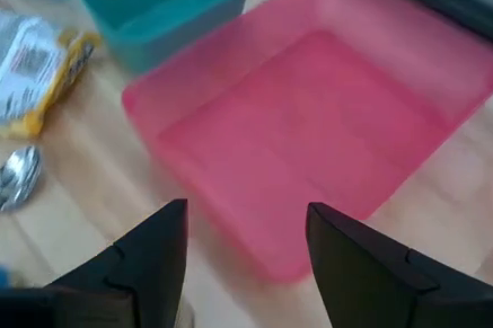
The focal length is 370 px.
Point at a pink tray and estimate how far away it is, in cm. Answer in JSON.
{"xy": [302, 107], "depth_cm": 34.6}
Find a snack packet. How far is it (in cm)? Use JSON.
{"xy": [29, 56], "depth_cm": 33.0}
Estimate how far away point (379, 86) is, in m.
0.356
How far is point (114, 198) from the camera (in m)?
0.303
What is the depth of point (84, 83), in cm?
36.6
